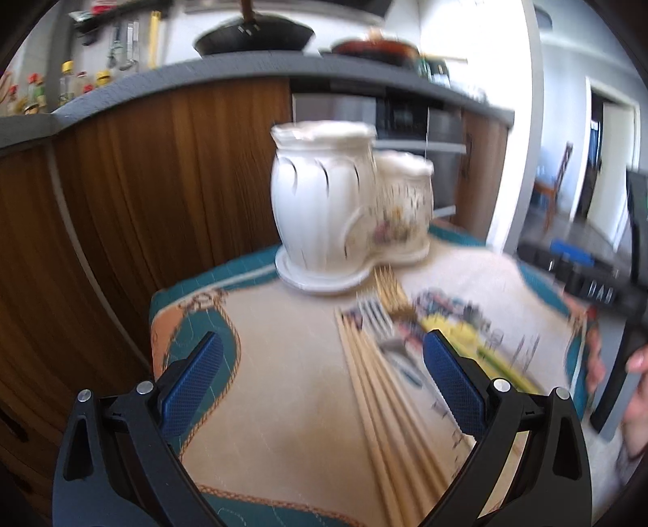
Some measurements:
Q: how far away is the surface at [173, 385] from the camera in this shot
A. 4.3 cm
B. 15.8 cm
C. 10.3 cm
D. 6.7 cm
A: D
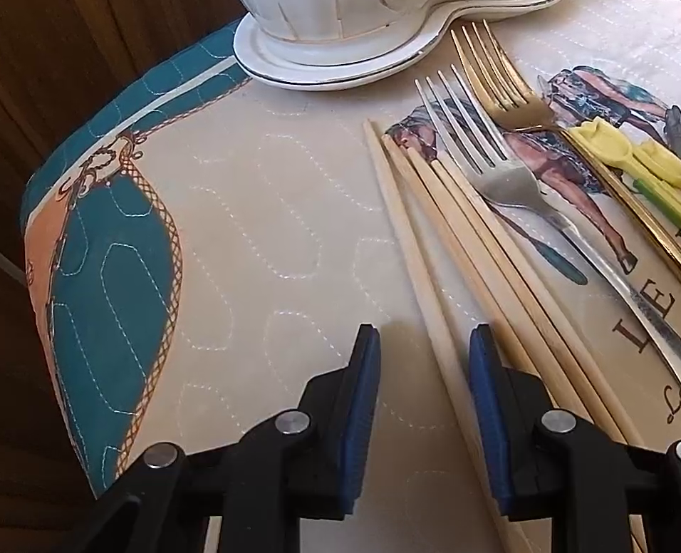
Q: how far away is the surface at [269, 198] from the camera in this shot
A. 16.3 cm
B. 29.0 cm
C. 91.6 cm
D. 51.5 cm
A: A
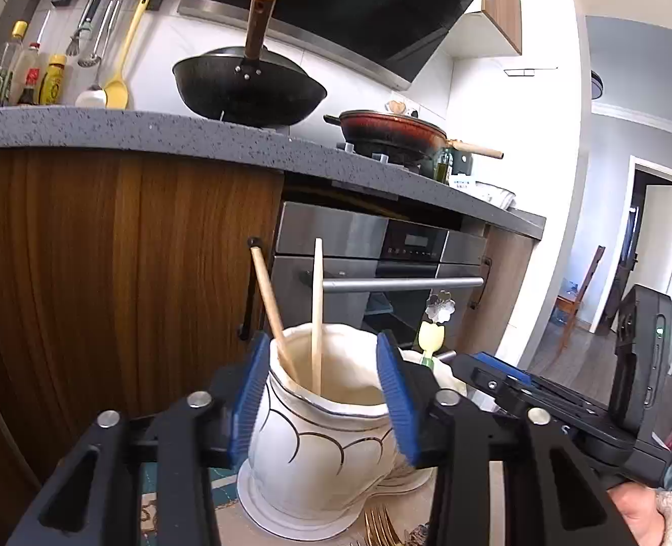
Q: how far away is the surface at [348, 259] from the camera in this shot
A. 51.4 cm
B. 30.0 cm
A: A
